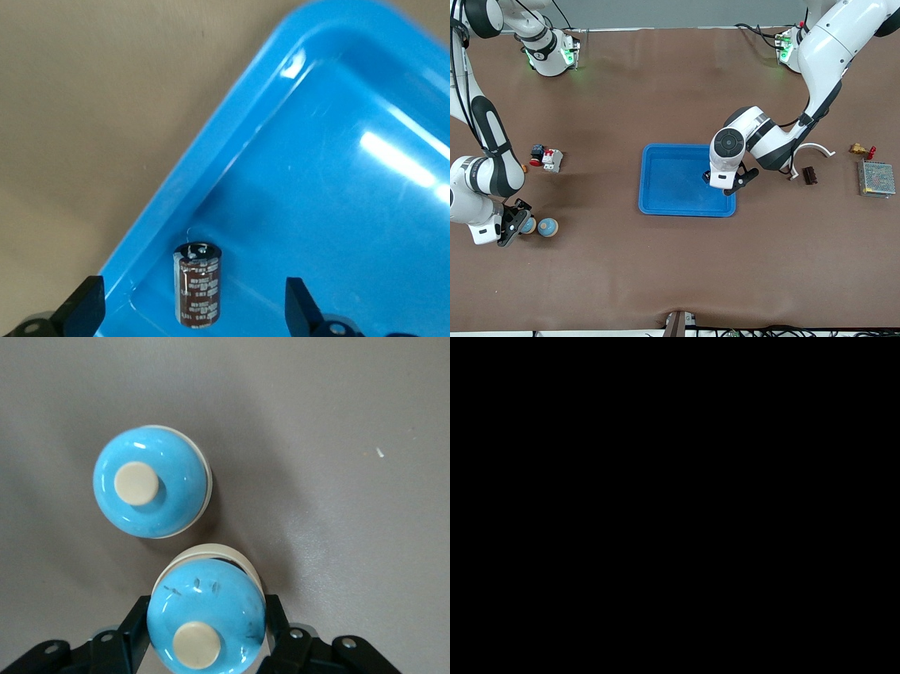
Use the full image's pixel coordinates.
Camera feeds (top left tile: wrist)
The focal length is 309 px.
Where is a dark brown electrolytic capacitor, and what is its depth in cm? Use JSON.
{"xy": [198, 293], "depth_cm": 18.3}
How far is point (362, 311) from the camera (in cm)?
19.5
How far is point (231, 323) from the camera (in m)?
0.21
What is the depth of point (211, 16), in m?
0.17
